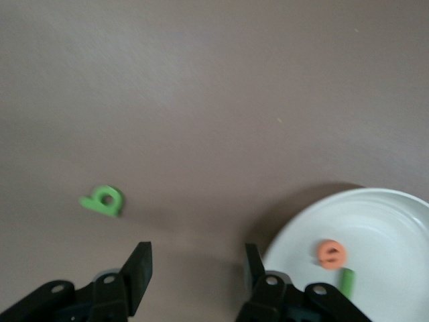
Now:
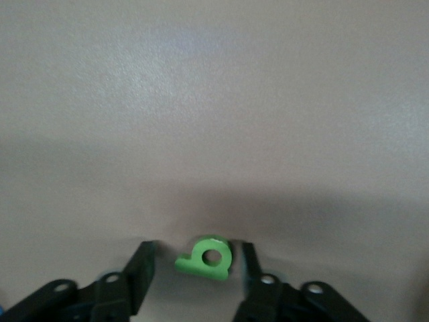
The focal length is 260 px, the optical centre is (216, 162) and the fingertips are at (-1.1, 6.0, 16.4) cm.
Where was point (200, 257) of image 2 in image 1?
[98, 198]
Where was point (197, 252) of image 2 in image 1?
[97, 194]
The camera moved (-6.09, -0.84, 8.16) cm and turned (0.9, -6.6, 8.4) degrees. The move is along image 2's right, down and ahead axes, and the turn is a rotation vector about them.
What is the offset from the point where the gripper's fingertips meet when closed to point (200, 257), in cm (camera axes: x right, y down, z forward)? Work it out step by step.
Same point in image 1: (98, 198)
Lens distortion: small
With the camera's turn undone = (98, 198) rotated by (-0.9, 6.6, -8.4) degrees = (139, 215)
Shift in x = 139 - 200 = -61 px
Pixels from centre = 139 - 216 = -77 px
Depth = (focal length × move right - pixels from centre × move ahead) / shift = (260 × (-6.09) - (-77) × 8.16) / (-61) = (-1583.4 - (-628.32)) / (-61) = -955.08 / (-61) = 15.7 cm
Right of the camera = (x - centre x) × depth / focal length = (200 - 216) × 15.7 / 260 = -1.0 cm
Down from the camera = (y - centre y) × depth / focal length = (257 - 162) × 15.7 / 260 = 5.7 cm
Offset = (right, down, depth) - fingertips = (-1.0, 5.7, 15.7) - (-1.1, 6.0, 16.4) = (0.1, -0.3, -0.7) cm
Would closing now pinch that exact spot? yes
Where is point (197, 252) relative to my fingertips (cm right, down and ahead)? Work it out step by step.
Same point in image 1: (97, 194)
Lens distortion: small
With the camera's turn undone = (97, 194) rotated by (-0.9, 6.6, -8.4) degrees = (137, 211)
Shift in x = 137 - 197 = -60 px
Pixels from centre = 137 - 216 = -79 px
Depth = (focal length × move right - pixels from centre × move ahead) / shift = (260 × (-6.09) - (-79) × 8.16) / (-60) = (-1583.4 - (-644.64)) / (-60) = -938.76 / (-60) = 15.6 cm
Right of the camera = (x - centre x) × depth / focal length = (197 - 216) × 15.6 / 260 = -1.1 cm
Down from the camera = (y - centre y) × depth / focal length = (252 - 162) × 15.6 / 260 = 5.4 cm
Offset = (right, down, depth) - fingertips = (-1.1, 5.4, 15.6) - (-1.1, 6.0, 16.4) = (0.0, -0.6, -0.8) cm
Would closing now pinch that exact spot? yes
